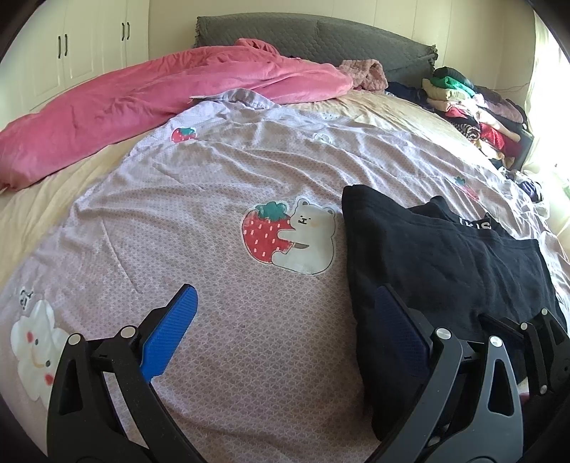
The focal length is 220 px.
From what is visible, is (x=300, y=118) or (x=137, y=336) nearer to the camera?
(x=137, y=336)

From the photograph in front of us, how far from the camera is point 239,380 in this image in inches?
4.29

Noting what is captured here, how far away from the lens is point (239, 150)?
306 millimetres

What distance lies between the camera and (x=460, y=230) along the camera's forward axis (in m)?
0.209

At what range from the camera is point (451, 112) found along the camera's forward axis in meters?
1.065

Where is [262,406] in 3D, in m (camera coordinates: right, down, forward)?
(-0.013, 0.106, 0.097)

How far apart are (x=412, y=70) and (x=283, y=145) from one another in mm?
1884

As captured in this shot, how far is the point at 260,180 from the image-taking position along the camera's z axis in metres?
0.254

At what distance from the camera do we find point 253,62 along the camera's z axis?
1.921 feet

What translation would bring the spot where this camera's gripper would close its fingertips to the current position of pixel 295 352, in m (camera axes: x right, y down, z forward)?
(0.007, 0.047, -0.004)

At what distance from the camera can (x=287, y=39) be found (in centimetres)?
132.4

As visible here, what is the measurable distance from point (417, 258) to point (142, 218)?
268 millimetres

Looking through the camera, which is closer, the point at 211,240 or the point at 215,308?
the point at 215,308

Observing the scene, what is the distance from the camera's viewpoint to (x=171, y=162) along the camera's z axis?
0.950ft

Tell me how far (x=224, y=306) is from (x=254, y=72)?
0.693 meters

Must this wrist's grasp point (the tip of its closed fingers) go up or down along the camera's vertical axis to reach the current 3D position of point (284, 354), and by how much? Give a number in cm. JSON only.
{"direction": "down", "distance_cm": 4.8}

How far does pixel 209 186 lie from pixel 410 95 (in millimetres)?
1788

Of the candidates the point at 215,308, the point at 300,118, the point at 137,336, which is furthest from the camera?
the point at 300,118

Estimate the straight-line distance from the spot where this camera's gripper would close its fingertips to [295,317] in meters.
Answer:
0.033

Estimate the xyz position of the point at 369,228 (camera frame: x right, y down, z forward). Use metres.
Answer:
(0.073, 0.001, 0.179)

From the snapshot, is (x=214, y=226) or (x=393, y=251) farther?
(x=214, y=226)

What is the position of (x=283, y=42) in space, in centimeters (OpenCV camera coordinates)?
(-1.3, -152.5, 134.5)

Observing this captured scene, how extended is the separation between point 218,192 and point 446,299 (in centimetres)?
24.4

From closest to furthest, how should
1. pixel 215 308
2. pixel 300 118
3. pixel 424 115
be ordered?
pixel 215 308 → pixel 300 118 → pixel 424 115

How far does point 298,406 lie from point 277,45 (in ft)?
6.729

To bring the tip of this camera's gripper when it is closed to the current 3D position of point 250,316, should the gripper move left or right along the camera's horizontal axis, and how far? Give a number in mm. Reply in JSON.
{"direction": "left", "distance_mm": 24}

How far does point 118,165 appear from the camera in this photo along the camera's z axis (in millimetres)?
284
